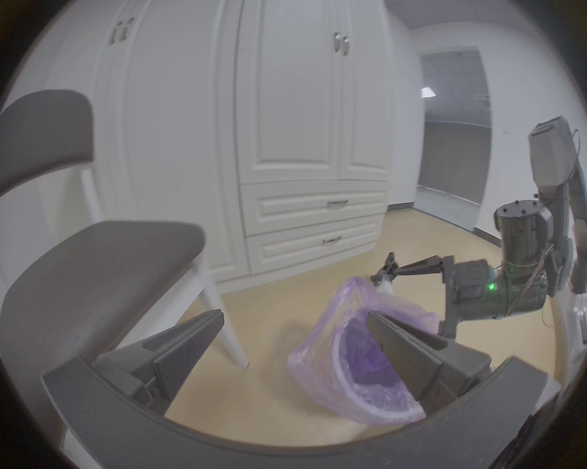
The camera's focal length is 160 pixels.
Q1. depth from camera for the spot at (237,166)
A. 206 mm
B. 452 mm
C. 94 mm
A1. B

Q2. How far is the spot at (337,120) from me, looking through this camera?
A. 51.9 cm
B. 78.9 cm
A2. A

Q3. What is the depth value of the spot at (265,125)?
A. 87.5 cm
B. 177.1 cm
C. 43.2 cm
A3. C

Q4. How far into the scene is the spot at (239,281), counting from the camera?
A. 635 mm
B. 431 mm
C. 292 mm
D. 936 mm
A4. A

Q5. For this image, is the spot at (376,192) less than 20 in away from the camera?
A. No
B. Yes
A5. A

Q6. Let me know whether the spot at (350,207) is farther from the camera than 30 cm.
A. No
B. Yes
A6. B

